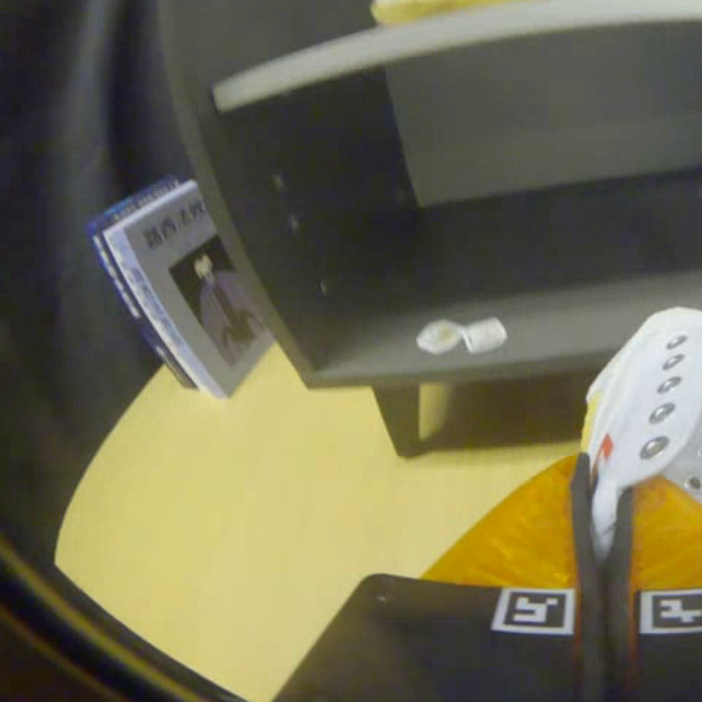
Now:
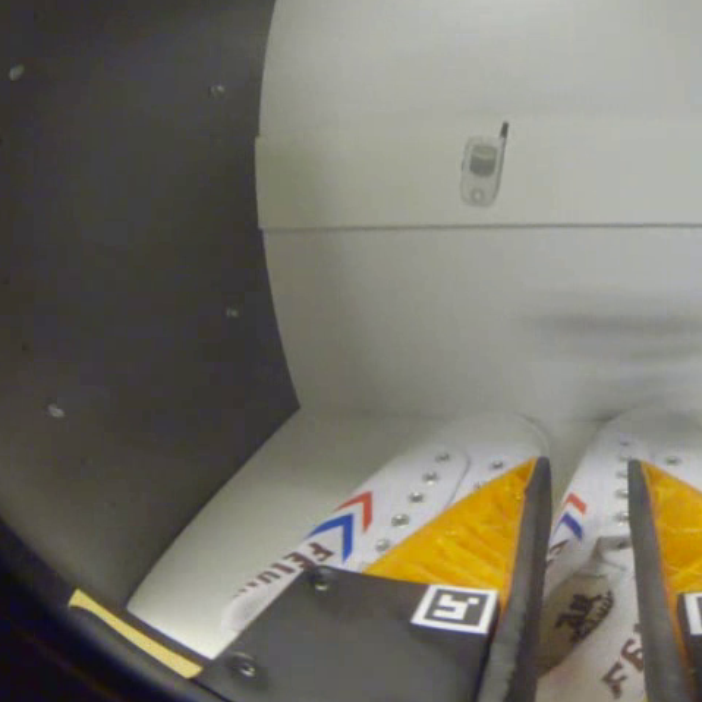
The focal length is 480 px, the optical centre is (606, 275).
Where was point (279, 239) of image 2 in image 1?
out of view
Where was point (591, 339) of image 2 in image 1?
out of view
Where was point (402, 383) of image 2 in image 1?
hidden
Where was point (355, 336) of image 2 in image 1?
out of view
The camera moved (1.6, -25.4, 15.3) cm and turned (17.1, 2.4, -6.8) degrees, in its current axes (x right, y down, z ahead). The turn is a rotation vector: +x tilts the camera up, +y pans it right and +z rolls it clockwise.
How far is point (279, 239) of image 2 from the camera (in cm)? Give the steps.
Match in image 1: out of view, so can't triangulate
Estimated depth ~ 26.2 cm
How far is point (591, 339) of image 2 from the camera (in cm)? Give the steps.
Match in image 1: out of view, so can't triangulate
Estimated depth ~ 29.9 cm
